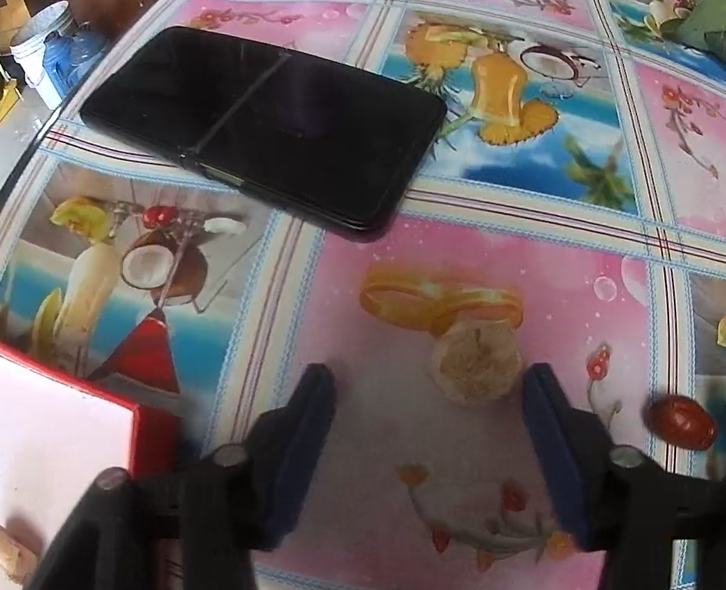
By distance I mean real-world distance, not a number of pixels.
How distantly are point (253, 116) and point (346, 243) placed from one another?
68 mm

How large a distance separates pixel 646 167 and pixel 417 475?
0.167 metres

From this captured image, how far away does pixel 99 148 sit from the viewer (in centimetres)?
17.0

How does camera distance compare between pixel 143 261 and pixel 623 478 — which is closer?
pixel 623 478

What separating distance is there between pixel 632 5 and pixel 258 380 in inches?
14.18

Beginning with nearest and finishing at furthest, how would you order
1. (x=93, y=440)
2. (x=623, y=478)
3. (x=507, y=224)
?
(x=623, y=478), (x=93, y=440), (x=507, y=224)

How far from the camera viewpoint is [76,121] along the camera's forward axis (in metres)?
0.171

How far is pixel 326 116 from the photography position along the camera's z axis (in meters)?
0.159

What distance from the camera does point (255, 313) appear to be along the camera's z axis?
14.0 centimetres

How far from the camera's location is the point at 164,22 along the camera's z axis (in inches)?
7.97

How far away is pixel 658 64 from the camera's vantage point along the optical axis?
195 mm

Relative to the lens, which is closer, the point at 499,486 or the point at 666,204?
the point at 499,486

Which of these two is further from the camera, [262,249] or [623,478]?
[262,249]

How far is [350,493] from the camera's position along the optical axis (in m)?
0.117

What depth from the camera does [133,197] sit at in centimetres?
16.2

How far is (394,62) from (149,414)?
0.185 meters

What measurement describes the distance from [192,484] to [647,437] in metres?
0.137

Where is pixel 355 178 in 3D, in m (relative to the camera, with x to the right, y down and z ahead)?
(-0.003, -0.042, 0.149)

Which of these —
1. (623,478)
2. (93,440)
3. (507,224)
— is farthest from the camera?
(507,224)

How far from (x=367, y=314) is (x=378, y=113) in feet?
0.270

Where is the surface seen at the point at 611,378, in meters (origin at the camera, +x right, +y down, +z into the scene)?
(0.083, 0.030, 0.125)

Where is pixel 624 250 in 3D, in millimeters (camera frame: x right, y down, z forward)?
(101, -16, 143)

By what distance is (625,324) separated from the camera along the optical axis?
0.433 feet
